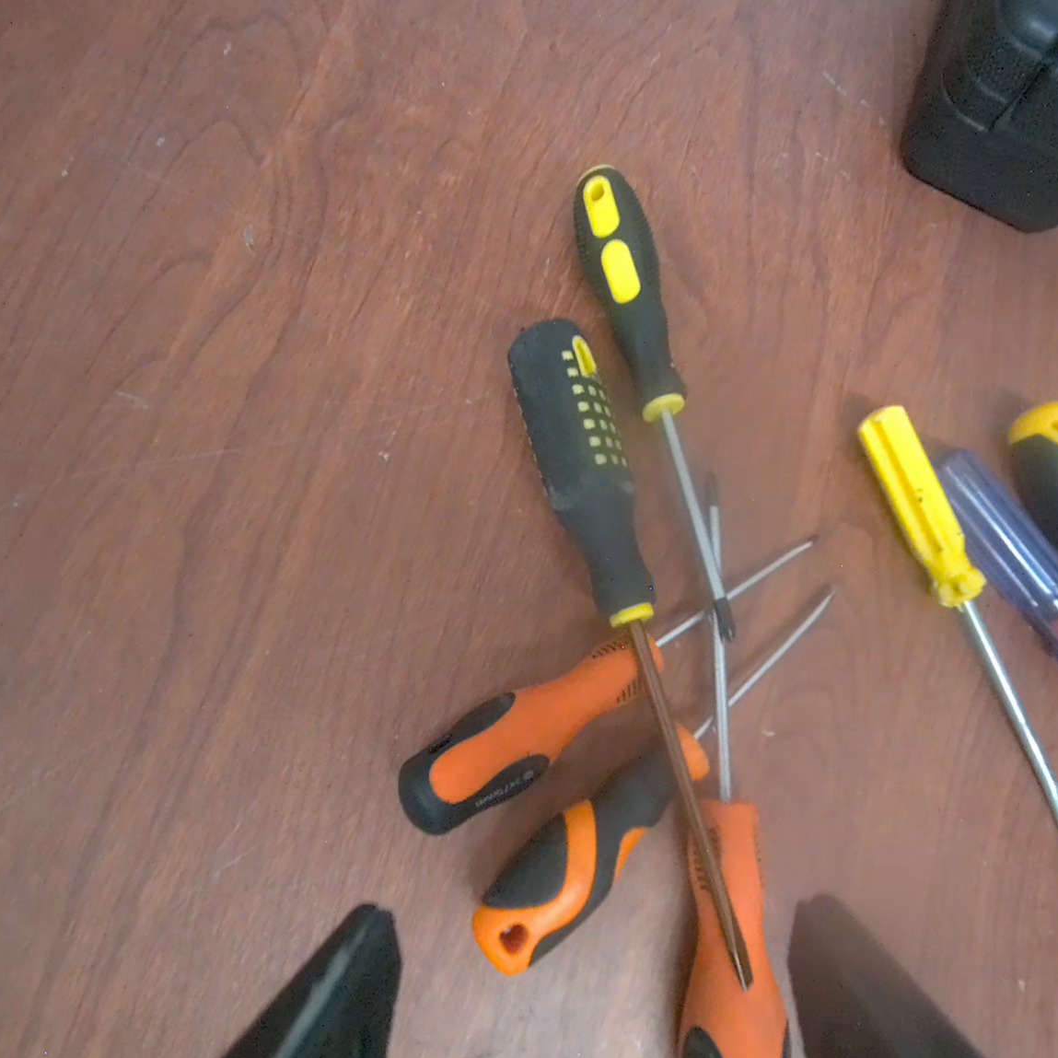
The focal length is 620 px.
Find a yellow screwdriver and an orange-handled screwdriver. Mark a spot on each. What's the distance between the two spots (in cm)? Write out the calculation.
Yellow screwdriver: pixel (887, 431), depth ≈ 21.3 cm
Orange-handled screwdriver: pixel (513, 734), depth ≈ 17.2 cm
Gap in the image plane ≈ 15.1 cm
Depth gap = 21.3 - 17.2 = 4.1 cm
Distance = √(gap in the image plane² + depth gap²) = √(15.1² + 4.1²) = 15.6 cm
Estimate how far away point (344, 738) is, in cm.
18.6
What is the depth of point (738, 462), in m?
0.222
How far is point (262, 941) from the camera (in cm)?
17.4
